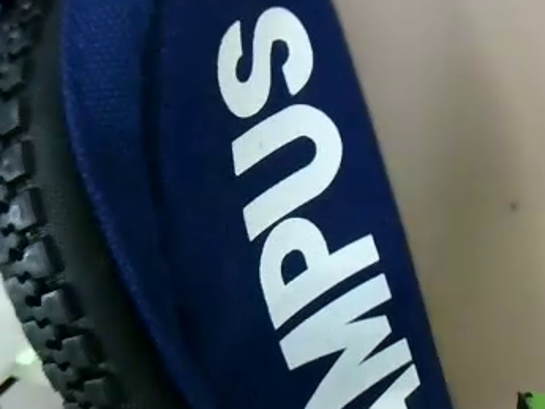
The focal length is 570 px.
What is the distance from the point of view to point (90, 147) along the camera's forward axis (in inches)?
3.53

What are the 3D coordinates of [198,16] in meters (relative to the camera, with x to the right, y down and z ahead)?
(-0.014, -0.035, 0.103)

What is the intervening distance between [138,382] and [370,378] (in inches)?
2.43

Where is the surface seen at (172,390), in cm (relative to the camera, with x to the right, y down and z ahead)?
(-1.8, 3.2, 9.6)

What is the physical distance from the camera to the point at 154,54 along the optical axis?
0.097 m

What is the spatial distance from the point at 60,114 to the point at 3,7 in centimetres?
3.6

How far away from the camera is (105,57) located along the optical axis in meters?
0.091

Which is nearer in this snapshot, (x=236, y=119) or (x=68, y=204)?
(x=68, y=204)

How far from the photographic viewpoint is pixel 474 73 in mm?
138

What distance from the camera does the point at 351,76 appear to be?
0.133 meters

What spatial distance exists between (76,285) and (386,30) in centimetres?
9.9

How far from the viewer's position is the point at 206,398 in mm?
100

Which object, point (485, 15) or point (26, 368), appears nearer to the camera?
point (485, 15)

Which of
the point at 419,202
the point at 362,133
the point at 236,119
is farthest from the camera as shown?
the point at 419,202

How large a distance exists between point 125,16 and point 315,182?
2.10 inches

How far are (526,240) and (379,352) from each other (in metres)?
0.053

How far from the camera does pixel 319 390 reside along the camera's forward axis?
0.397 ft

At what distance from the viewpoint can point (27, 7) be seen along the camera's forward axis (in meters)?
0.096

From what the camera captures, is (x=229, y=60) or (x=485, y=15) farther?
(x=485, y=15)

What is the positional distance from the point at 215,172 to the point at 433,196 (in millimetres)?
72

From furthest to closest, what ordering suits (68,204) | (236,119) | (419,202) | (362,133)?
1. (419,202)
2. (362,133)
3. (236,119)
4. (68,204)

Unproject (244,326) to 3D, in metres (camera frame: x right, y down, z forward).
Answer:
(-0.006, 0.023, 0.109)

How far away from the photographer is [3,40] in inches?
3.79
